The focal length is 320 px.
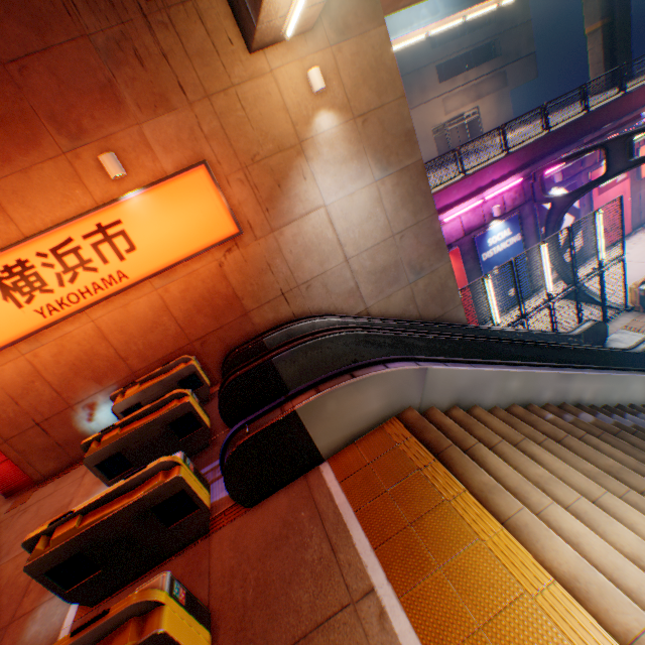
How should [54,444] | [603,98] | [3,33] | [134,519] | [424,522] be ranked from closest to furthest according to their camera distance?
[424,522] < [134,519] < [3,33] < [54,444] < [603,98]

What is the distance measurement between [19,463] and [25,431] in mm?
817

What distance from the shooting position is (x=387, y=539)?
339 centimetres

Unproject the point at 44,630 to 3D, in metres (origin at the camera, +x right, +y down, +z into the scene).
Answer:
(-3.57, 3.96, 4.15)

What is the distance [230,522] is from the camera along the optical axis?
443cm

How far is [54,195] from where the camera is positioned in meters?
6.37

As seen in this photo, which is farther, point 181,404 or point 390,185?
point 390,185

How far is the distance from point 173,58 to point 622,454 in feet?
33.6

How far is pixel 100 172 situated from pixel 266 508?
276 inches

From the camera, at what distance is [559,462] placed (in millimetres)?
4062

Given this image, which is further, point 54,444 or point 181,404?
point 54,444

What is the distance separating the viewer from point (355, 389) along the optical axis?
454 cm

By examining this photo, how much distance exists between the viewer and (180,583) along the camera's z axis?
2979 millimetres

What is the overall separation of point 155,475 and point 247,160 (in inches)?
254

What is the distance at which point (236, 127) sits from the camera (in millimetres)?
7051

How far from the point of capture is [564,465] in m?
4.01

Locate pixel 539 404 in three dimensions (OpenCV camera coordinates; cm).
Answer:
(399, 151, 593)

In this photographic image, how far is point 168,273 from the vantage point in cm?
739

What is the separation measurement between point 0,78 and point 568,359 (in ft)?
45.8

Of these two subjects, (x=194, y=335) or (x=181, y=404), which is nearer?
(x=181, y=404)

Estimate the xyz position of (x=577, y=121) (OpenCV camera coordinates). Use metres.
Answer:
(11.93, -9.39, 15.05)

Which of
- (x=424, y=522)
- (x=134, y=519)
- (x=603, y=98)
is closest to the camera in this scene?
(x=424, y=522)

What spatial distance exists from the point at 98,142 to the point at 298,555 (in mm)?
7941
